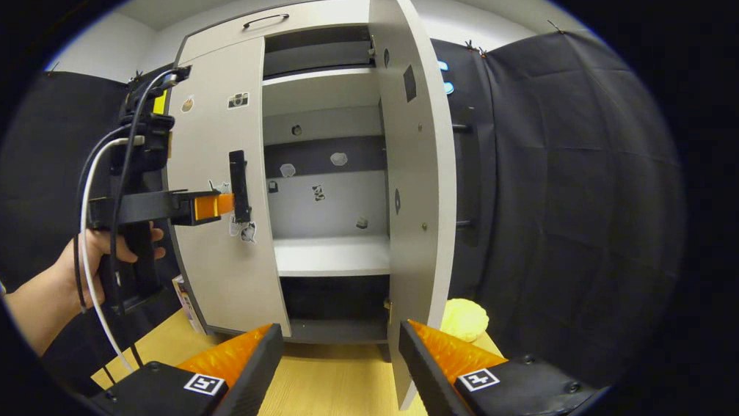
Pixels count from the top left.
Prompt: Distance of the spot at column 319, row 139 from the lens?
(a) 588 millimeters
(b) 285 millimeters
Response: (a) 588 millimeters

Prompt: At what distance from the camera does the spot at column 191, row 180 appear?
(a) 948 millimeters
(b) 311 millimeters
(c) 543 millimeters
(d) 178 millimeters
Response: (b) 311 millimeters

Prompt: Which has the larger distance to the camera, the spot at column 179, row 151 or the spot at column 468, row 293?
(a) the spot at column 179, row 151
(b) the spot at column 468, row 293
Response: (b) the spot at column 468, row 293

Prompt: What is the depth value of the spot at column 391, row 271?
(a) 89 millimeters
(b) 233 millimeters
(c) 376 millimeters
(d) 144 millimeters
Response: (c) 376 millimeters

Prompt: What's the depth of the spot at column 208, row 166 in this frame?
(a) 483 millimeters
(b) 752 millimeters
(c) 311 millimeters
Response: (c) 311 millimeters

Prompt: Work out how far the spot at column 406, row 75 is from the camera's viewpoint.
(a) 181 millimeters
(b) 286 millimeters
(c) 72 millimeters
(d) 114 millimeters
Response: (a) 181 millimeters

